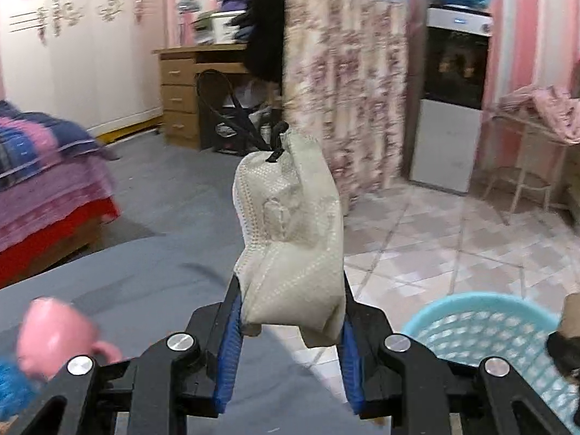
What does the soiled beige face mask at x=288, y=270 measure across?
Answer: 3.2 centimetres.
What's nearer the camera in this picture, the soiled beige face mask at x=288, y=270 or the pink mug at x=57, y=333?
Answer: The soiled beige face mask.
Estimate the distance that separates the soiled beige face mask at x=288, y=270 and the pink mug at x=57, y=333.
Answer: 26.4 centimetres.
